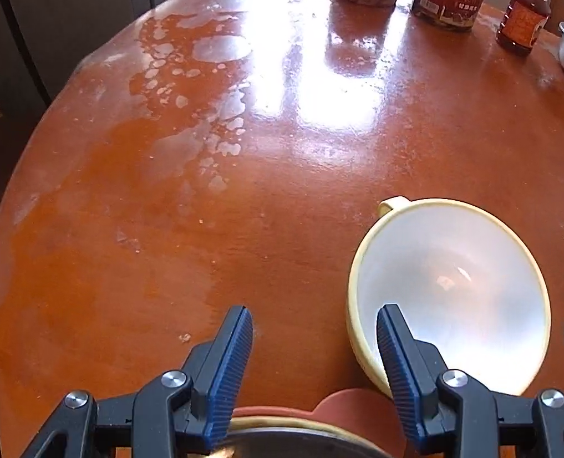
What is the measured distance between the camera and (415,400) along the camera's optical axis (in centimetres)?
6.8

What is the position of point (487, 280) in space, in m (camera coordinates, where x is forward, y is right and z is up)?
(0.174, 0.121, -0.031)

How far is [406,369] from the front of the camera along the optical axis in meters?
0.079

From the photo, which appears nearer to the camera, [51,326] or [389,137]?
[51,326]

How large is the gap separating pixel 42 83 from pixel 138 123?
98.8 centimetres

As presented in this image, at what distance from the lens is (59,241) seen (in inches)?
8.09

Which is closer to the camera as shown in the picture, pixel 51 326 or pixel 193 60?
pixel 51 326

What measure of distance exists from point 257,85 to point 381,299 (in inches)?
8.42

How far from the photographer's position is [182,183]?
229 millimetres

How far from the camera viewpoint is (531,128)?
27.6 cm

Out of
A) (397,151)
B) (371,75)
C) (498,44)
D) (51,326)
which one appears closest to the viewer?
(51,326)

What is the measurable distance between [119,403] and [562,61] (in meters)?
0.642

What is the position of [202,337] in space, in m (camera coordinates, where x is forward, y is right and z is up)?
(0.179, -0.045, -0.060)

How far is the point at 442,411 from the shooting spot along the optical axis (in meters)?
0.066

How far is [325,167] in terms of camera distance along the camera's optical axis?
0.782 ft

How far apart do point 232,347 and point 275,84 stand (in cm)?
25.1

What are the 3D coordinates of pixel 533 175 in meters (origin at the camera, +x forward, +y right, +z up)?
(0.244, 0.226, 0.049)

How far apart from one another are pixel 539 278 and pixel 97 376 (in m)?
0.255

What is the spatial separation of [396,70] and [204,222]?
0.246 meters

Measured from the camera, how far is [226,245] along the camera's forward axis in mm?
207

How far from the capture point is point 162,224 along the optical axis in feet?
0.701

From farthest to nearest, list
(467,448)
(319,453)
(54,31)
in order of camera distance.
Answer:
(54,31), (319,453), (467,448)

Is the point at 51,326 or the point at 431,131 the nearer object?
the point at 51,326
